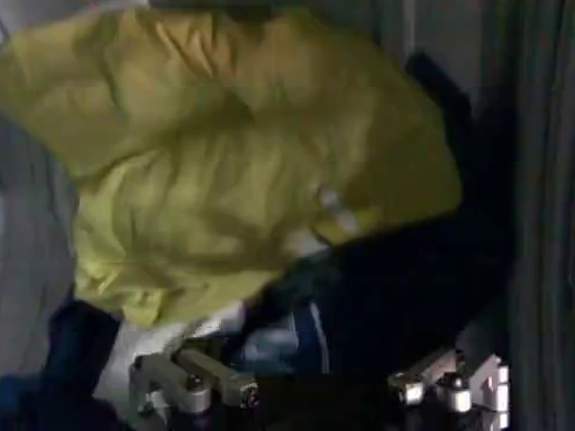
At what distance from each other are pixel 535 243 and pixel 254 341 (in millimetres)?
199

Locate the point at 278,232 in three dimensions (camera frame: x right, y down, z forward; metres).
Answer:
(-0.007, 0.012, 0.281)

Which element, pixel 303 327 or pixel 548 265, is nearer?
pixel 548 265

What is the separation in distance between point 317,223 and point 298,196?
0.024m

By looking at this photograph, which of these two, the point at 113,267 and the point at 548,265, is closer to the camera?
the point at 548,265

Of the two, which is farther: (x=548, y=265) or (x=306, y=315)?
(x=306, y=315)

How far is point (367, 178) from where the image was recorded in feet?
0.832

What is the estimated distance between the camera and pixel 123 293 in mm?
281

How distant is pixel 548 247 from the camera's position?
21.2cm

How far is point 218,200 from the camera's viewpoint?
0.285 m

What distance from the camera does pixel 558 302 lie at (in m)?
0.207

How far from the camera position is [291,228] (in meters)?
0.277

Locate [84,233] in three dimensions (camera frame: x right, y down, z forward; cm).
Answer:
(-15.4, 1.4, 29.2)

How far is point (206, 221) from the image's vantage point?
0.288 meters

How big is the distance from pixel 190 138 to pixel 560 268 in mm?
243

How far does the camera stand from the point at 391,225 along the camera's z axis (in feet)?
0.826

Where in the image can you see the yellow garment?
(227, 164)

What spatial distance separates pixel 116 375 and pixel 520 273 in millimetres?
282
